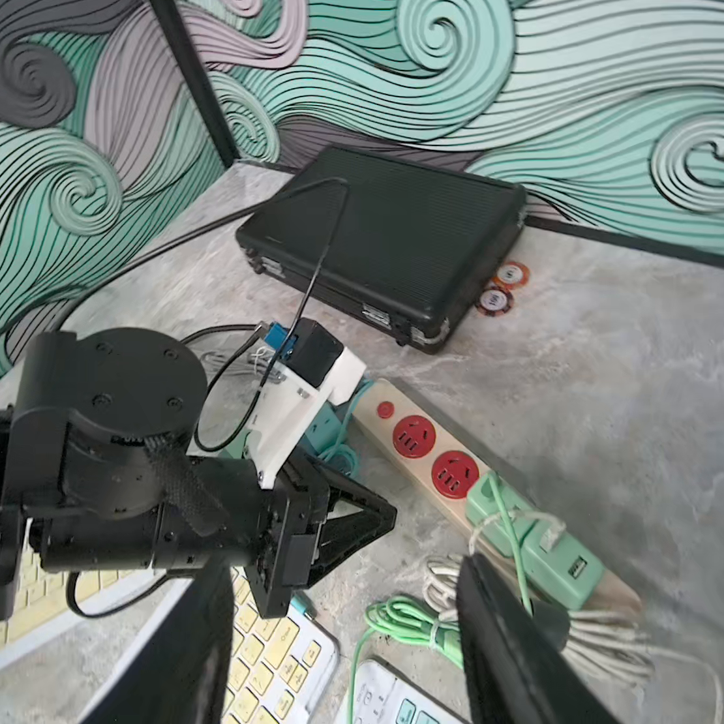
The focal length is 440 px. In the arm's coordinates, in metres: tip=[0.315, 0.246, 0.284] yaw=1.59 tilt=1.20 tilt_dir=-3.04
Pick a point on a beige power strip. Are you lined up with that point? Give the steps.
Beige power strip: at (421, 447)
Spot straight below the gripper: (423, 699)
Gap right in the image: about 0.019 m
Gap up in the image: about 0.155 m
Image right, in the arm's axes = (cos(yaw), sin(yaw)) = (cos(1.59), sin(1.59)) = (-0.019, 1.000)
Image up, in the arm's axes = (-sin(yaw), cos(yaw)) = (-1.000, -0.019)
Move = gap right * image right + gap up * image up = 0.019 * (-0.019, 1.000) + 0.155 * (-1.000, -0.019) = (-0.155, 0.016) m
Target = tip + move = (0.315, 0.246) + (-0.155, 0.016) = (0.160, 0.262) m
Length of the move = sqrt((-0.155)^2 + 0.016^2) = 0.156 m
Lined up (within 0.02 m)? 0.156 >= 0.02, so no
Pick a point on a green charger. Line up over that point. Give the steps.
Green charger: at (564, 569)
Spot straight below the gripper: (423, 699)
Gap right in the image: about 0.093 m
Gap up in the image: about 0.050 m
Image right, in the arm's axes = (cos(yaw), sin(yaw)) = (cos(1.59), sin(1.59)) = (-0.019, 1.000)
Image up, in the arm's axes = (-sin(yaw), cos(yaw)) = (-1.000, -0.019)
Move = gap right * image right + gap up * image up = 0.093 * (-0.019, 1.000) + 0.050 * (-1.000, -0.019) = (-0.052, 0.092) m
Target = tip + move = (0.315, 0.246) + (-0.052, 0.092) = (0.263, 0.338) m
Length of the move = sqrt((-0.052)^2 + 0.092^2) = 0.106 m
Already lined up (within 0.02 m)? 0.106 >= 0.02, so no
